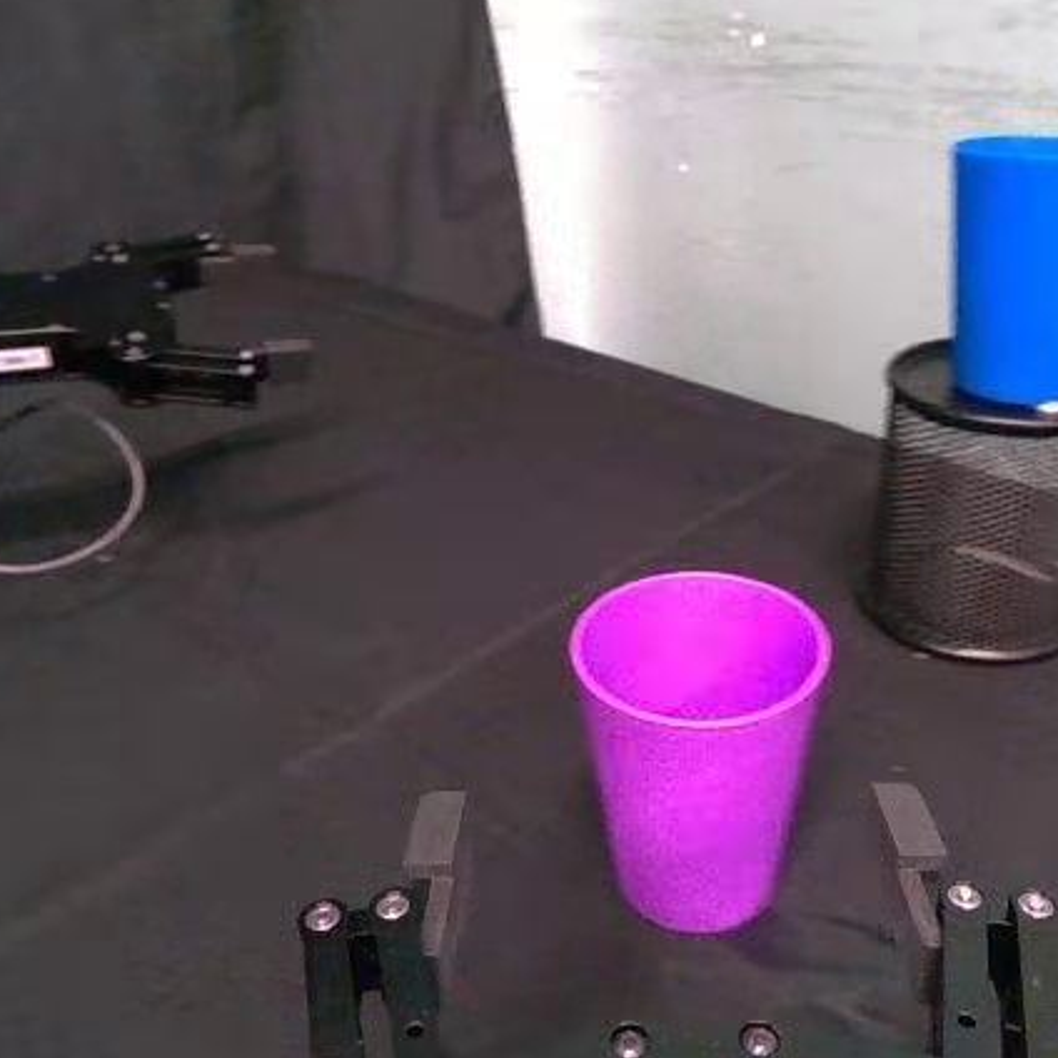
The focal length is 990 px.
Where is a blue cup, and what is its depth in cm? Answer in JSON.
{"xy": [1044, 203], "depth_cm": 29.8}
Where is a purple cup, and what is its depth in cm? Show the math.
Position in the image: (702, 664)
Opposite edges: (638, 909), (718, 574)
Apparent span = √((718 − 638)² + (909 − 574)²) = 344 px
Actual span ≈ 9.3 cm
Distance from the camera = focal length × actual span ÷ apparent span = 990 × 9.3 ÷ 344 = 26.8 cm
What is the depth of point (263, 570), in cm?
43.9
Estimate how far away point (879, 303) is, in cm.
82.7
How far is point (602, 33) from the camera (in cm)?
95.3
